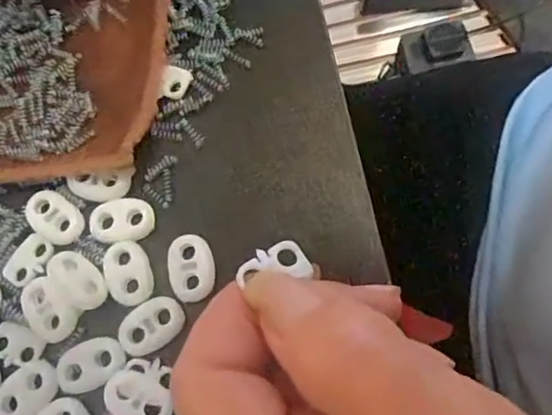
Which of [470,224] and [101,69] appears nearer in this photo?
[101,69]

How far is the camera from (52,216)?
0.648 feet

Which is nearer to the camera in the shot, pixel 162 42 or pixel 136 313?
pixel 136 313

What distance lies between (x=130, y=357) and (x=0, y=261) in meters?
0.060

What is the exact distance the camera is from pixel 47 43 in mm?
218

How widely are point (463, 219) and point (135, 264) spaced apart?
1.027ft

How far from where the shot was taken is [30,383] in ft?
0.599

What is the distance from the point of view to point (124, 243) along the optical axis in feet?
0.635

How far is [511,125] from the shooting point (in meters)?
0.342

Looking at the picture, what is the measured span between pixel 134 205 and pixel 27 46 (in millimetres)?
80

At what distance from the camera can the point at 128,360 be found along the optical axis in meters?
0.182

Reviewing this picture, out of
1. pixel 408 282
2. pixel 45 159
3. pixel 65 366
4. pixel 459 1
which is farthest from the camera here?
pixel 459 1

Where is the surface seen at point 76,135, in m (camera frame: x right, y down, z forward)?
(-0.073, -0.026, 0.205)

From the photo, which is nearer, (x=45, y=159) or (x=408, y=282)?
(x=45, y=159)

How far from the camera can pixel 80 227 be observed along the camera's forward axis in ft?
0.649

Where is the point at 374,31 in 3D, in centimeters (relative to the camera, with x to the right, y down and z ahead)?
(12.6, -22.4, 71.8)

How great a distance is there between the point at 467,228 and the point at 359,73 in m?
0.329

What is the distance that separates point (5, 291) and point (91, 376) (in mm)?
45

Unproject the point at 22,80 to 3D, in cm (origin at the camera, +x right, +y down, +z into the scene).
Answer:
(-9.6, -4.8, 21.4)

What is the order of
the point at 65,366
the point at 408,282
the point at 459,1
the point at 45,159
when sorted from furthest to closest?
1. the point at 459,1
2. the point at 408,282
3. the point at 45,159
4. the point at 65,366

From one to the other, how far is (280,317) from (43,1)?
171mm

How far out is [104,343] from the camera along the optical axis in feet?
0.610

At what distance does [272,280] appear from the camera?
0.437 feet
